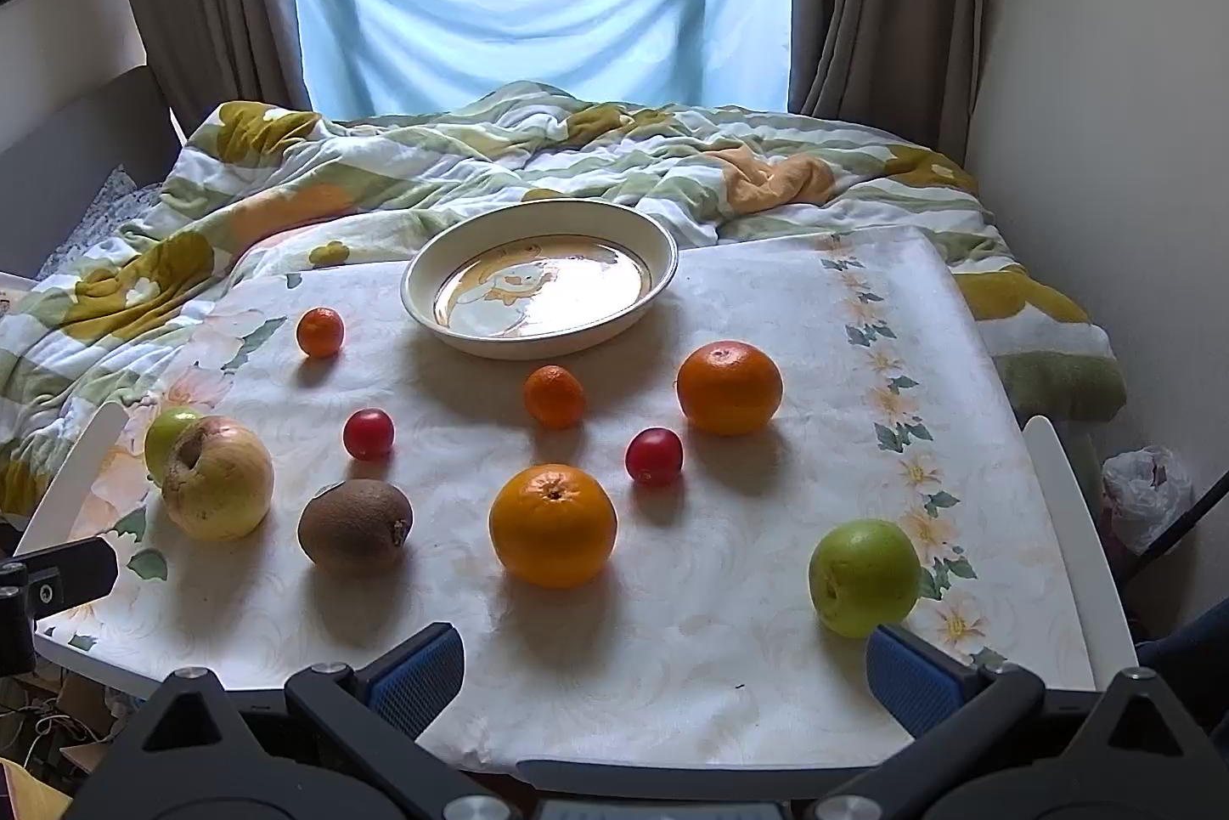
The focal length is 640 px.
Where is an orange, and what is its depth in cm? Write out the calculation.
Pixel: (555, 526)
Opposite edges: (489, 525), (616, 525)
Size in the image = 616 - 489 = 127 px
Actual size ≈ 5.7 cm
Distance from the camera = focal length * actual size / size in the image = 640 * 5.7 / 127 = 28.7 cm
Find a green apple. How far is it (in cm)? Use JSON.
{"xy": [865, 568], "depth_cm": 25.4}
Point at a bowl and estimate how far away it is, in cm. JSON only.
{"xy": [545, 276], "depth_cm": 46.0}
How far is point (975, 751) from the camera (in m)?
0.07
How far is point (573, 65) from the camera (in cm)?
137.3
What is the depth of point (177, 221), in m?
0.89
